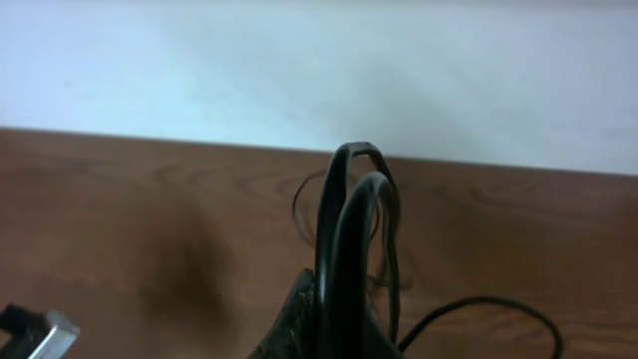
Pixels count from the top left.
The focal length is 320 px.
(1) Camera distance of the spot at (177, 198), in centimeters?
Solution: Around 71.0 cm.
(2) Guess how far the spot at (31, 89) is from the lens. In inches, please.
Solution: Around 28.7 in.
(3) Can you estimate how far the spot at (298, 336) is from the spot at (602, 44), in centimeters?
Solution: Around 62.6 cm.
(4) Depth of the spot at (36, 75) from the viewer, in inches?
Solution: Around 27.2 in.
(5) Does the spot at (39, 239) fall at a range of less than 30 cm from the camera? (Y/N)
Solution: N.
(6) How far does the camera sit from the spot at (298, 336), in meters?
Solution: Around 0.058 m.
